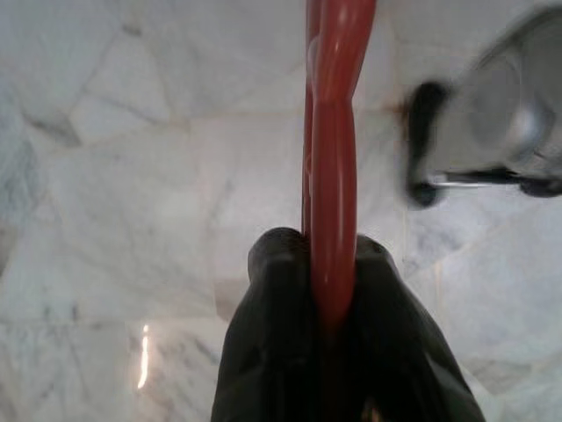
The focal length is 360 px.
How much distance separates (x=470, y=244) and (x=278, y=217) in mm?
355

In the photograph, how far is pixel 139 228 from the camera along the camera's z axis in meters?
0.73

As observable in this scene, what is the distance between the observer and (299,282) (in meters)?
0.07

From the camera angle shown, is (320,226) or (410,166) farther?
(410,166)

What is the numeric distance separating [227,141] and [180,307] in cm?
38.9

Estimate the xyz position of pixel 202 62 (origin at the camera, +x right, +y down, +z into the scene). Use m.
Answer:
(-0.141, -0.253, 0.605)

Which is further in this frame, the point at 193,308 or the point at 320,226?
the point at 193,308

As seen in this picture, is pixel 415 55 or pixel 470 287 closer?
pixel 415 55

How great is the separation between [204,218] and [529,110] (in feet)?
1.87

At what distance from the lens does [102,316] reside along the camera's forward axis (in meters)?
0.83

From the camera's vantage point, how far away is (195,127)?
64.3 centimetres

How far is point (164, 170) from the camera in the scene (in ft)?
2.23

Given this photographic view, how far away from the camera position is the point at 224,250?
71.9 cm

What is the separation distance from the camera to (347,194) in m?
0.06

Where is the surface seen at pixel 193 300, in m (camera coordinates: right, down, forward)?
(-0.199, 0.192, 0.775)

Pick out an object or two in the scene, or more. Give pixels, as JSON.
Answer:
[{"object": "red plastic hanger", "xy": [332, 158]}]

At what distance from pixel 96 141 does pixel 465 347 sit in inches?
32.93

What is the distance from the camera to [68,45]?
24.80 inches
